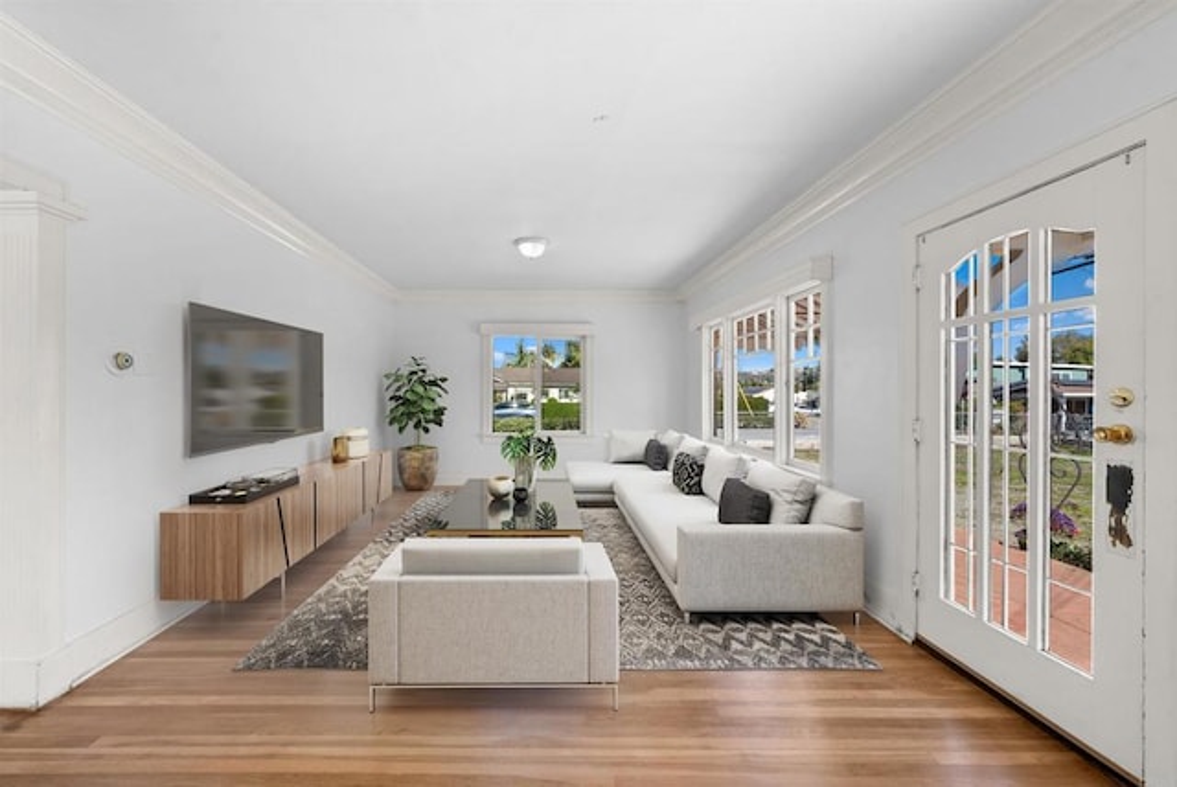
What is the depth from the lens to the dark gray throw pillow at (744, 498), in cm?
358.3
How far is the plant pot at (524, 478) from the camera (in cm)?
443.8
